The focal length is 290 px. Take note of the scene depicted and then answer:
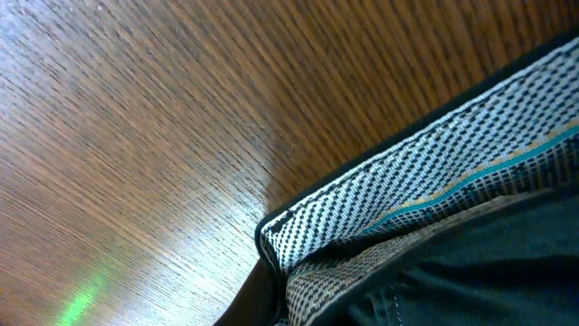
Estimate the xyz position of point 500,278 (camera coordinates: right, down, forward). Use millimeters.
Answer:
(62, 34, 85)

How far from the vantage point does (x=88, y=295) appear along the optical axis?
0.120 meters

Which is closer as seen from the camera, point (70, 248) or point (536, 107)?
point (536, 107)

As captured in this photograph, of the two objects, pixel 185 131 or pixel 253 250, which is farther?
pixel 253 250

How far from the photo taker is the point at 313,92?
64mm

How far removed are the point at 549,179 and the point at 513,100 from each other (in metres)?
0.026

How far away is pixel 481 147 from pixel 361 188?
0.095 feet

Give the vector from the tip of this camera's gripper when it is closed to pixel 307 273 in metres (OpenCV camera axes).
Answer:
(0.006, -0.003, -0.014)

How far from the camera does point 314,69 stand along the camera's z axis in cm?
6.1

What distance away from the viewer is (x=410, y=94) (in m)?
0.062

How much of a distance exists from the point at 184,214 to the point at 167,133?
0.028 m

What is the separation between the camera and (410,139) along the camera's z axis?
6.7 cm

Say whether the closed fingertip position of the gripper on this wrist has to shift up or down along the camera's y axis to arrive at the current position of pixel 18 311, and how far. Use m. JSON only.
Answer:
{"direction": "down", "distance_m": 0.033}

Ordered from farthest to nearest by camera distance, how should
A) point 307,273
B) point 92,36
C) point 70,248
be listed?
point 70,248, point 307,273, point 92,36

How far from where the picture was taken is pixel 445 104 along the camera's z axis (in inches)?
2.47

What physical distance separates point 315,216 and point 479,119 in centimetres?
4.6

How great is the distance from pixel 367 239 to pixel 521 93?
0.051 metres

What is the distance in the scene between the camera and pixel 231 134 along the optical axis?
71 millimetres

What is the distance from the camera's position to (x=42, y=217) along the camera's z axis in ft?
0.310

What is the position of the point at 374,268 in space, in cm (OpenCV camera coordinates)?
(2.2, 2.8, 7.8)

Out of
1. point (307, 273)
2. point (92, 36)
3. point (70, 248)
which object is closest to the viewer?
point (92, 36)

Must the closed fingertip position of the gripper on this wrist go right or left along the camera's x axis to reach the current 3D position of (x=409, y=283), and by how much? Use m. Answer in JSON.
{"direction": "right", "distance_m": 0.036}

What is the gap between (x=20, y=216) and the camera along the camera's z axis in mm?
95

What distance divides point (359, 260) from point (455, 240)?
2.6cm

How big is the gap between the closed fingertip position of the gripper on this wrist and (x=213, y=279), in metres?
0.030

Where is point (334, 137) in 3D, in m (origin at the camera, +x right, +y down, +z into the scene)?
(0.010, -0.006, 0.070)
